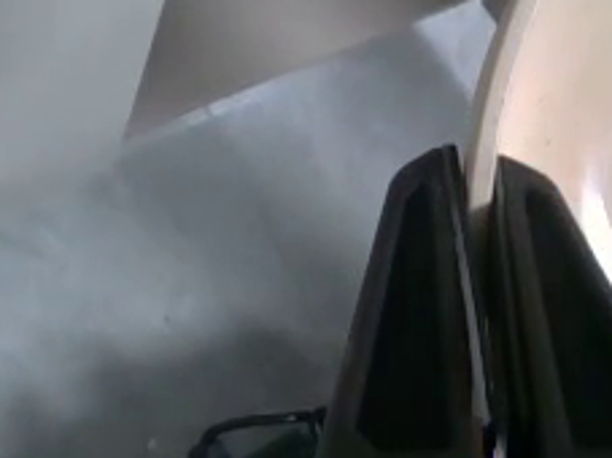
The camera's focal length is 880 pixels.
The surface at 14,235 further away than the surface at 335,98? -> No
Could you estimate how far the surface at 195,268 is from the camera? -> Roughly 76.1 centimetres
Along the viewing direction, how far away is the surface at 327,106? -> Roughly 82.3 centimetres
